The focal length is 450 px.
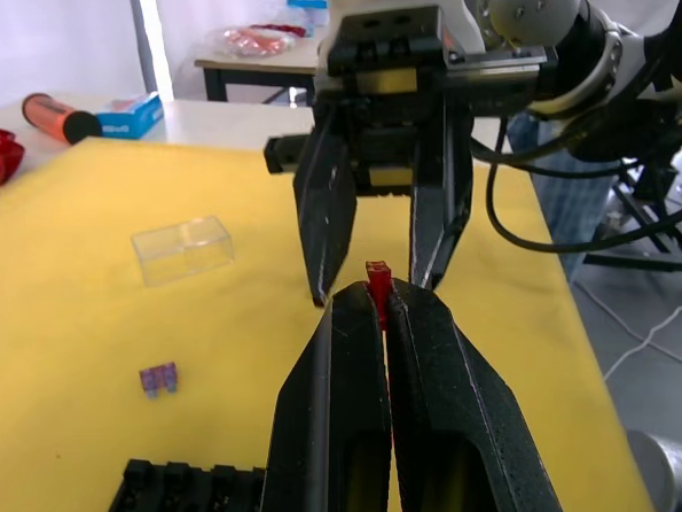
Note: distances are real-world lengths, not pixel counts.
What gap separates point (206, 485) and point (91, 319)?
161 mm

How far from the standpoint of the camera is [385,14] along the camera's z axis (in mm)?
154

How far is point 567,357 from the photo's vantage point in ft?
0.858

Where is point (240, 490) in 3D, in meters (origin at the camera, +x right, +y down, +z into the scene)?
(-0.038, 0.088, 0.167)

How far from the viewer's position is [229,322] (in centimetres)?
28.1

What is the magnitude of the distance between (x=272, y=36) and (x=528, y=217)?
116.3 cm

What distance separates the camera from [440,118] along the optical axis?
0.489 feet

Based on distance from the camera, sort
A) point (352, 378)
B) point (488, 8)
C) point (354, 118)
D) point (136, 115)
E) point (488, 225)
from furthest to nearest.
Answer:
1. point (136, 115)
2. point (488, 225)
3. point (488, 8)
4. point (354, 118)
5. point (352, 378)

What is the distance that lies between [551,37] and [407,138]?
0.144 meters

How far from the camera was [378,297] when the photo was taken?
9.4 centimetres

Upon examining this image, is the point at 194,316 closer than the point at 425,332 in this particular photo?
No

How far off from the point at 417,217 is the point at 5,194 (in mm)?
452

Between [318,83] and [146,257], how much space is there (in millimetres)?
222

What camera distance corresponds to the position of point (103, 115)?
1.896 feet

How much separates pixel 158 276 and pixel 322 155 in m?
0.216

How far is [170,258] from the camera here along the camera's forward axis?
0.332 m

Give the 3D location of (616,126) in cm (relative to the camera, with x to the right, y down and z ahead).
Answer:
(18.2, -8.6, 30.0)

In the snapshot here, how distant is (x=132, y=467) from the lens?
0.550 feet

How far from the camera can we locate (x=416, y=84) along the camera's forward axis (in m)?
0.149

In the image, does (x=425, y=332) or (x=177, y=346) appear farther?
(x=177, y=346)

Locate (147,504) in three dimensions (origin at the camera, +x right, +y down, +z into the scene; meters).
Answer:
(-0.071, 0.090, 0.161)

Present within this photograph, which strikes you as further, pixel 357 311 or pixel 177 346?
pixel 177 346

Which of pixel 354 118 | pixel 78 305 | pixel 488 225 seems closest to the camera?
pixel 354 118
